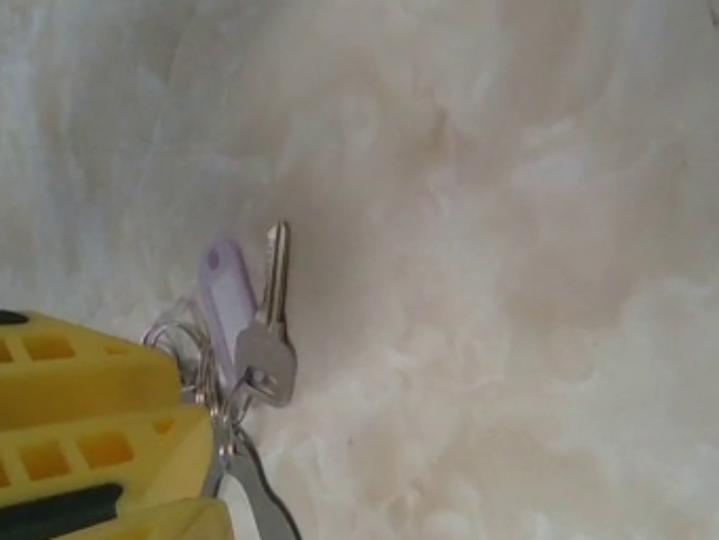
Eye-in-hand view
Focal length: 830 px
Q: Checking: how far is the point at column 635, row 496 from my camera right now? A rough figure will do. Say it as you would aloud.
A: one hundred forty-seven millimetres
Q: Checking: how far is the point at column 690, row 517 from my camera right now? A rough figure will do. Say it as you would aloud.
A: one hundred thirty-eight millimetres
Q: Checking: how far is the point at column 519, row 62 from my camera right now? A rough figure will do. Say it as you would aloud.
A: one hundred sixty-two millimetres
